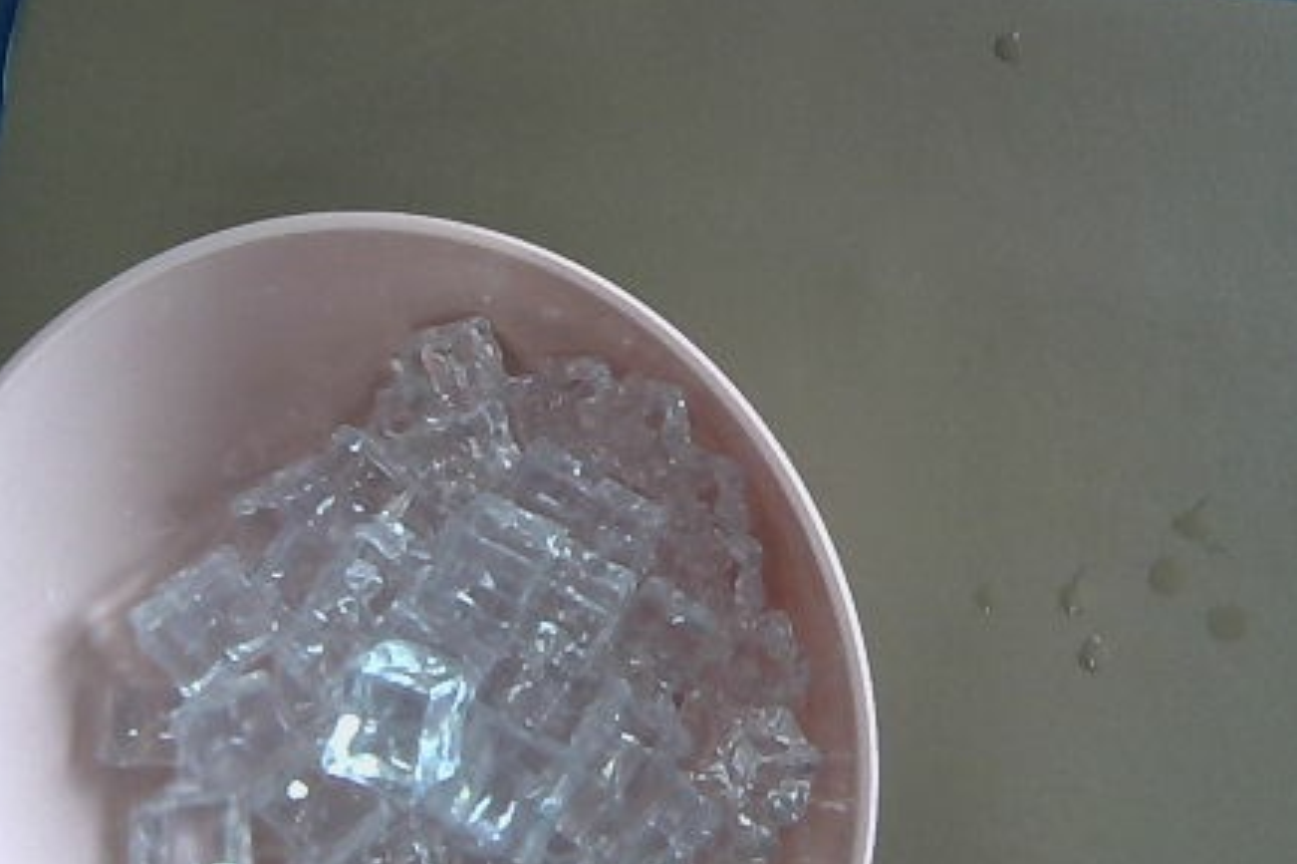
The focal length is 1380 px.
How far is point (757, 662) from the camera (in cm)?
31.0
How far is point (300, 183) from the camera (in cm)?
37.0
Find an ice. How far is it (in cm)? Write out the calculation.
Location: (186, 838)
Endpoints: (129, 852), (250, 832)
Span in the image = √((250 - 129)² + (852 - 832)²) = 123 px
Real span ≈ 2.8 cm
Distance from the camera = focal length · real span / span in the image = 1380 · 2.8 / 123 = 31.4 cm
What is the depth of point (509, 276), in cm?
27.8
